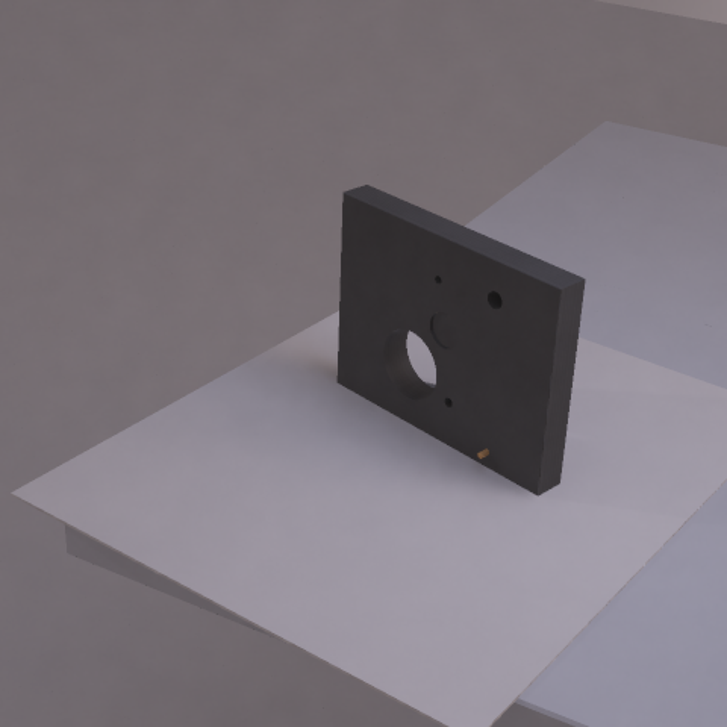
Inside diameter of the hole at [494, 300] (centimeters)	1.3 cm
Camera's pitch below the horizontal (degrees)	29°
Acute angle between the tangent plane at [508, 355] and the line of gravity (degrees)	0°
